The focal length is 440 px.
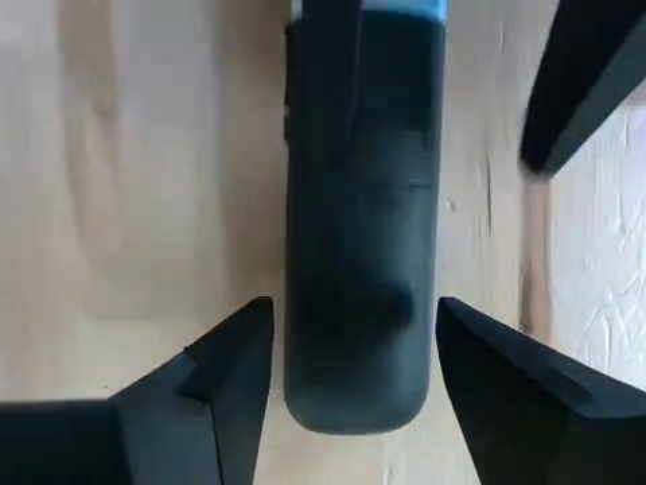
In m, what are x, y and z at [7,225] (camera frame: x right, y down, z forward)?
(-0.103, -0.006, 0.142)

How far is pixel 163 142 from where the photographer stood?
0.142 meters

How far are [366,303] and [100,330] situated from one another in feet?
0.310

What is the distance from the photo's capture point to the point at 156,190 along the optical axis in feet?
0.470

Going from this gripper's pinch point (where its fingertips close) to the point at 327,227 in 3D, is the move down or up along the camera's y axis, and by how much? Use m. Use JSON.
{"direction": "up", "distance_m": 0.023}

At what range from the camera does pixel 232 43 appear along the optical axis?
14.1 centimetres

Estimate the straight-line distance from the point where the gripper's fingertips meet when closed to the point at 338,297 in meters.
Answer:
0.010

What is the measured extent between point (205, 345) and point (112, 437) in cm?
4.0

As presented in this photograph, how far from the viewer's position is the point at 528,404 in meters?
0.066

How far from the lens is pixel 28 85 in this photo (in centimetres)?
13.9

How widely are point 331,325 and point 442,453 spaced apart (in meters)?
0.082

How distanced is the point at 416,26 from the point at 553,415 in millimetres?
86

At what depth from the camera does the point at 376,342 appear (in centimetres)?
10.7

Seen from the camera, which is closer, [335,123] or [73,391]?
[335,123]

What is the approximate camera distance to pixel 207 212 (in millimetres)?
144

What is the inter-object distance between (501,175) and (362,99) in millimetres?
70

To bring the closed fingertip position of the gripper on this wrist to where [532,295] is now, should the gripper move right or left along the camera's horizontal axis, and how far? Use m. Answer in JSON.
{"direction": "right", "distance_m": 0.062}

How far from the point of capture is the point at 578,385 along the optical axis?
0.207 ft

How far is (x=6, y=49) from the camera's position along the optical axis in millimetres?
139

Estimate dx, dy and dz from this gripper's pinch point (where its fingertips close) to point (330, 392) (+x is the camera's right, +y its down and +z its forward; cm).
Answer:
(-0.9, 1.8, -0.1)

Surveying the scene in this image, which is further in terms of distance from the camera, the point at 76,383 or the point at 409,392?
the point at 76,383

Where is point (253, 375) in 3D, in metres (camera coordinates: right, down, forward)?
(-0.013, 0.025, 0.084)

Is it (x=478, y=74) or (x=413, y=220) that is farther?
(x=478, y=74)

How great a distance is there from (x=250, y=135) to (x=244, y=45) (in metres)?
0.029

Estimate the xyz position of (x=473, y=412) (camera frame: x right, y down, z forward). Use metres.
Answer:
(0.029, 0.033, 0.085)
